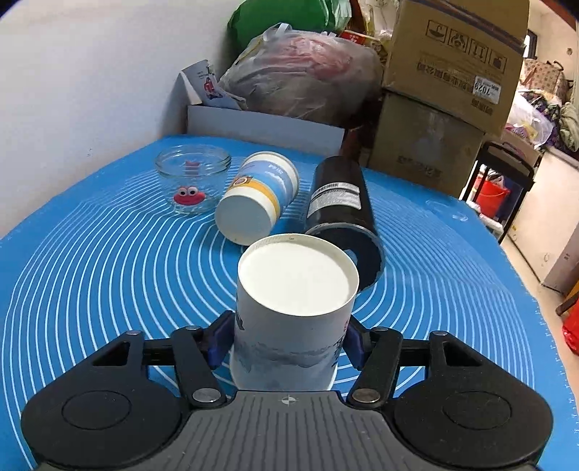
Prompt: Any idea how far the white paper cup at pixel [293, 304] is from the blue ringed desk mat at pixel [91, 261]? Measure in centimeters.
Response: 20.6 cm

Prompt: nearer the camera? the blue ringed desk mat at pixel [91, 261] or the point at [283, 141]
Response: the blue ringed desk mat at pixel [91, 261]

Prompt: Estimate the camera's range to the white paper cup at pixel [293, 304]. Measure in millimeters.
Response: 89 mm

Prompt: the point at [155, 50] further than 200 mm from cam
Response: yep

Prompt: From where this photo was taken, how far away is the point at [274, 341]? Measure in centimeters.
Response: 9.2 cm

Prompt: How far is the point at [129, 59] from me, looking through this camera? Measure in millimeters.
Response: 311 mm

